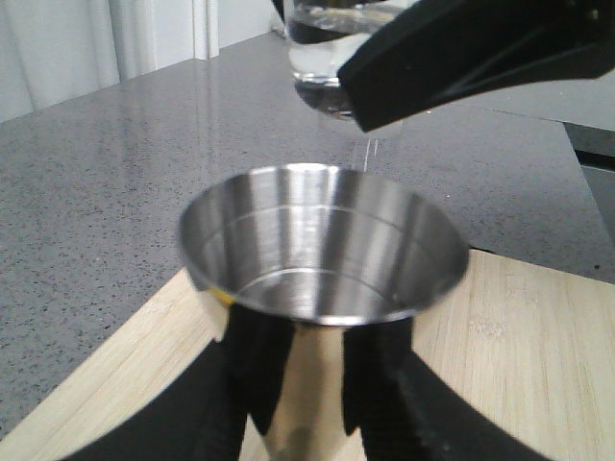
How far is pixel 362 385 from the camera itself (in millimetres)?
79

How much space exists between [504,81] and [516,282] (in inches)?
9.05

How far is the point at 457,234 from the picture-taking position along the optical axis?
3.59 inches

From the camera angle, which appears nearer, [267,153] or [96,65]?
[267,153]

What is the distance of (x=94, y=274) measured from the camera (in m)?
0.32

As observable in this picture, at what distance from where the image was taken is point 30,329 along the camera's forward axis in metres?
0.27

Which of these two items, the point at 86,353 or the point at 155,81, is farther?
the point at 155,81

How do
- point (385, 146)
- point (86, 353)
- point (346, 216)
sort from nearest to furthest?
point (346, 216), point (86, 353), point (385, 146)

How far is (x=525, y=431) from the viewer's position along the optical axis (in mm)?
222

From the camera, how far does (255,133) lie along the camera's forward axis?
1.861 ft

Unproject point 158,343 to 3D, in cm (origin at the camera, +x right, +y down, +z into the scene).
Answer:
(-7.8, 6.9, 24.8)

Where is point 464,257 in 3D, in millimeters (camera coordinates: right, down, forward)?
(28, 8, 85)

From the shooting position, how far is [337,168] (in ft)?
0.33

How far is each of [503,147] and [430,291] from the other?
0.56m

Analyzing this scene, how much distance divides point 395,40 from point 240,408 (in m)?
0.09

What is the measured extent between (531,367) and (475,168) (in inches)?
12.35

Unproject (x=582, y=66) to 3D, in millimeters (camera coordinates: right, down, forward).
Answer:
(71, -38, 124)

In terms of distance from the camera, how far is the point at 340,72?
119 mm

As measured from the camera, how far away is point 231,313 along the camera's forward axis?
2.70 inches

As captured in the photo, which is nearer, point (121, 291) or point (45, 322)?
point (45, 322)

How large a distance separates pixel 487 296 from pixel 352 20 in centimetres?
22.3

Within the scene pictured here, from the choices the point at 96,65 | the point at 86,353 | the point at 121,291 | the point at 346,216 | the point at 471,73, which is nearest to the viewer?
the point at 346,216

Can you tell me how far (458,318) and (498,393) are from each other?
0.05 m
